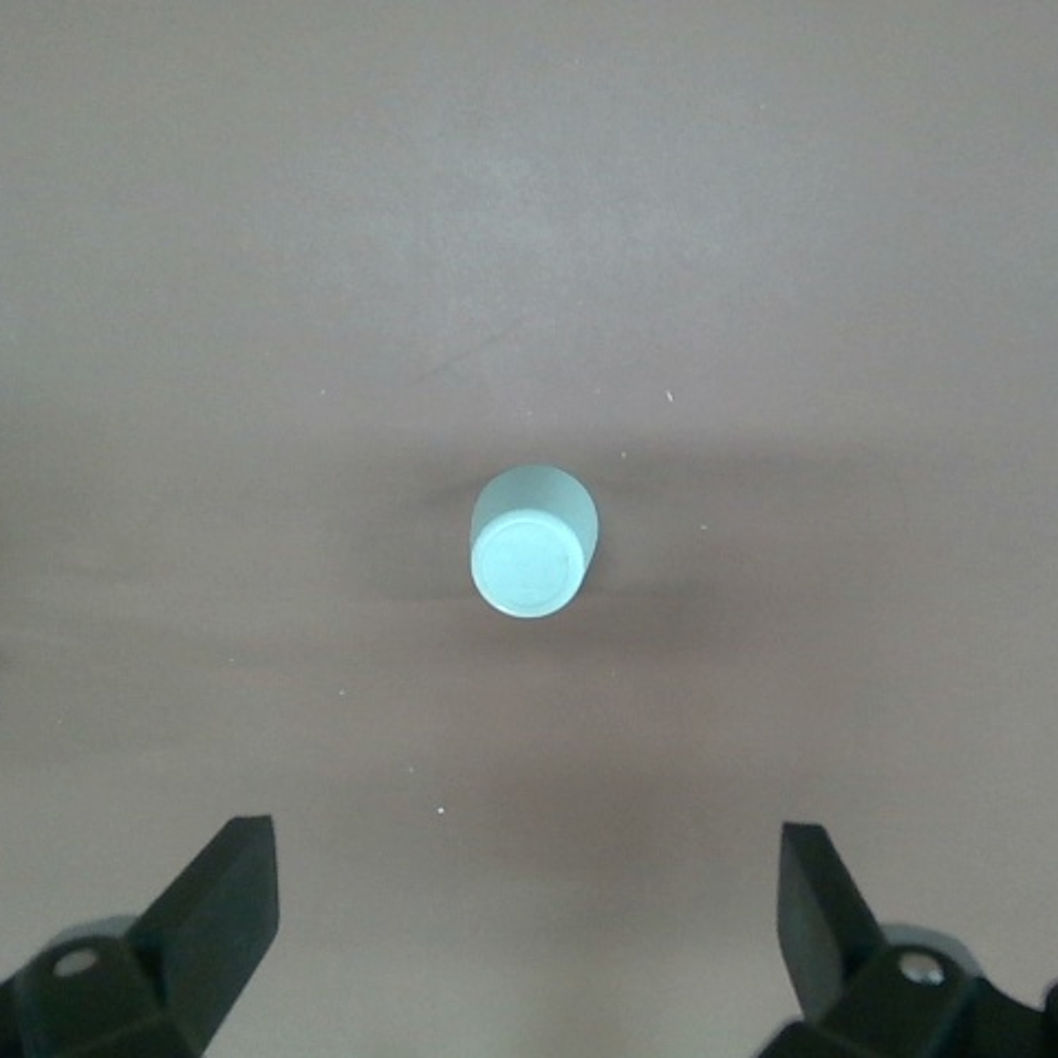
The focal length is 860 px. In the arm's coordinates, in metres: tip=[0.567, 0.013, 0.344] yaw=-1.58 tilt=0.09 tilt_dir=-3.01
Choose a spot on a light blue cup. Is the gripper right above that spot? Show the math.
Light blue cup: pixel (534, 516)
Where the gripper would land: (557, 546)
Gap right in the picture ≈ -0.011 m
Gap up in the picture ≈ 0.015 m
Picture right, in the arm's axes = (cos(yaw), sin(yaw)) = (cos(-1.58), sin(-1.58)) = (-0.009, -1.000)
Picture up, in the arm's axes = (-sin(yaw), cos(yaw)) = (1.000, -0.009)
Move = gap right * picture right + gap up * picture up = -0.011 * (-0.009, -1.000) + 0.015 * (1.000, -0.009) = (0.015, 0.011) m
Goal = tip + move = (0.567, 0.013) + (0.015, 0.011) = (0.582, 0.024) m
Length of the move = sqrt(0.015^2 + 0.011^2) = 0.019 m
Lined up (within 0.02 m)? 0.019 < 0.02, so yes
